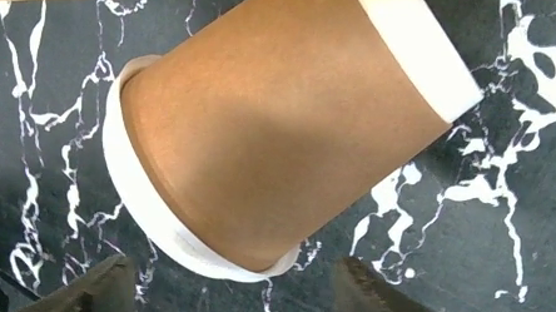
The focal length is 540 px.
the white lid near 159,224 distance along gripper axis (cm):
1.5
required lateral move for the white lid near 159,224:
left
